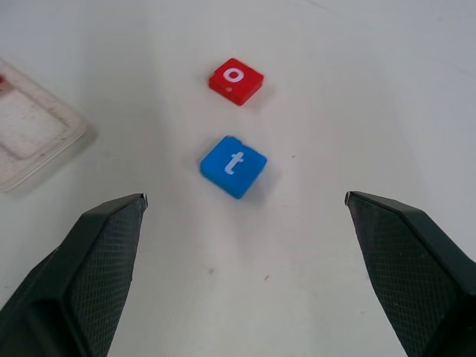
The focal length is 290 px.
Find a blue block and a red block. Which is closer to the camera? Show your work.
Blue block: at (233, 165), depth: about 17.7 cm
Red block: at (235, 81), depth: about 21.1 cm
Depths: 17.7 < 21.1
Closer to the camera: blue block
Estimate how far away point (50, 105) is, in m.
0.20
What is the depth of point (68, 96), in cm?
20.2
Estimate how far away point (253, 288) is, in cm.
15.1
